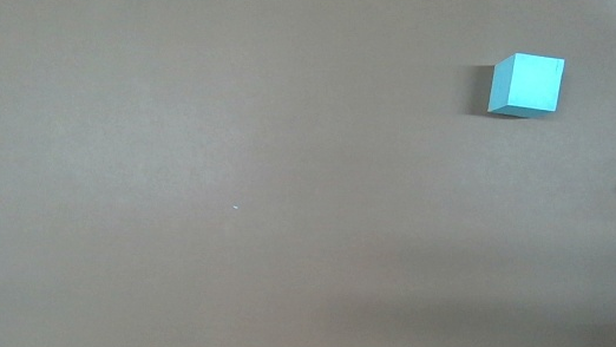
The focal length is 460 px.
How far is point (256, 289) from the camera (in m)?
0.631
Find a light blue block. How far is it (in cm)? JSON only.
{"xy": [526, 80], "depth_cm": 54.3}
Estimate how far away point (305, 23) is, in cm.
59.8
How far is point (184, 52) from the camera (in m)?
0.603
